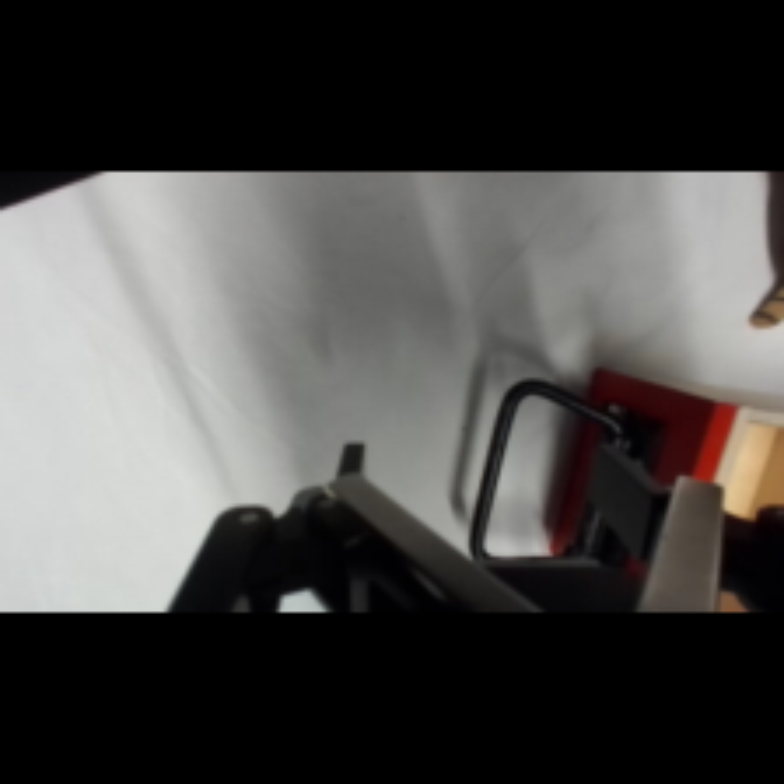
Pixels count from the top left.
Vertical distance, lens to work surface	0.233 meters
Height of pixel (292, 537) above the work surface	0.140 meters
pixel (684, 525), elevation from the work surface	0.154 meters
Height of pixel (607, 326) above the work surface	0.000 meters
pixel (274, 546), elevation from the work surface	0.143 meters
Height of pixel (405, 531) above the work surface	0.154 meters
